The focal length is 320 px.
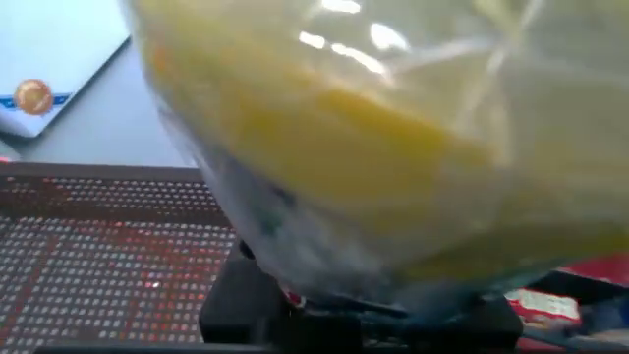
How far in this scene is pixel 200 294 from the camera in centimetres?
39.9
